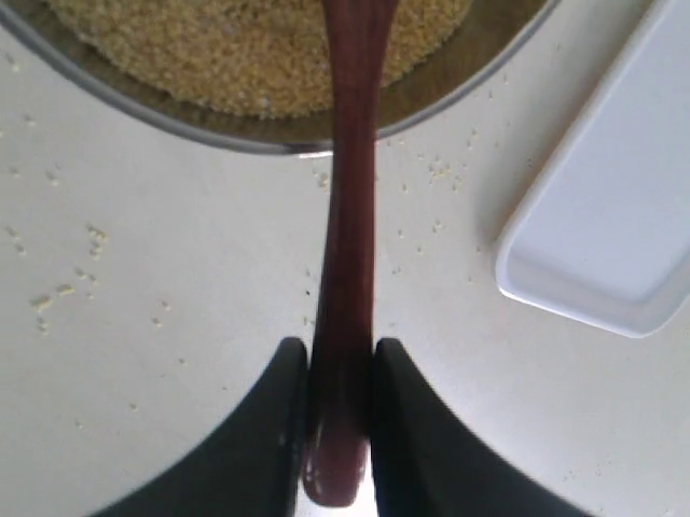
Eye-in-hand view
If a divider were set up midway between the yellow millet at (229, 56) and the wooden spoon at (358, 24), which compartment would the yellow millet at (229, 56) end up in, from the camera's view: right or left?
Left.
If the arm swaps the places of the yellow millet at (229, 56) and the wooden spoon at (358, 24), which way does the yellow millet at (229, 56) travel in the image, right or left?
Right.
